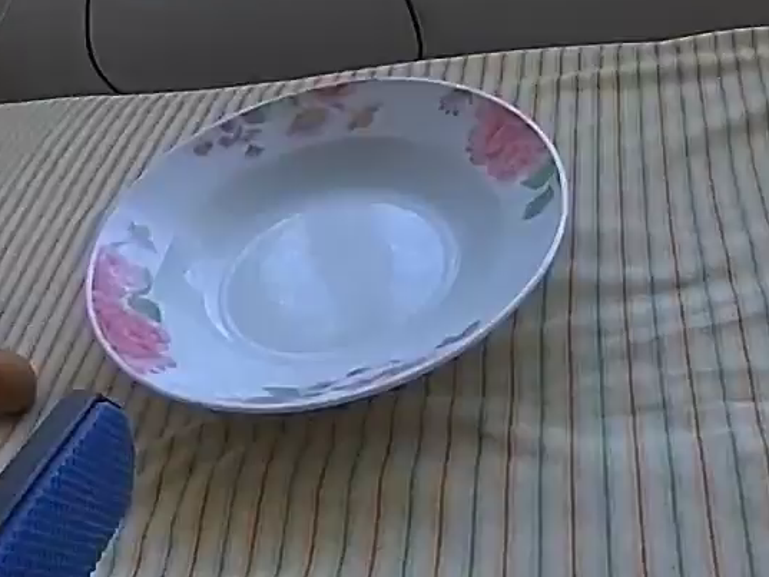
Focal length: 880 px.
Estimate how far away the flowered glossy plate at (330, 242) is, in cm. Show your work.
Physical size ≈ 17.5 cm
Edges: (96, 333), (558, 157)
Apparent size = √((558 - 96)² + (333 - 157)²) = 494 px
Distance from the camera = focal length · physical size / apparent size = 880 · 17.5 / 494 = 31.2 cm
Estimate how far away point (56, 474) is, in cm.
8.5
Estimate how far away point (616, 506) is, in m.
0.23
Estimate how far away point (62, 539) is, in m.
0.09
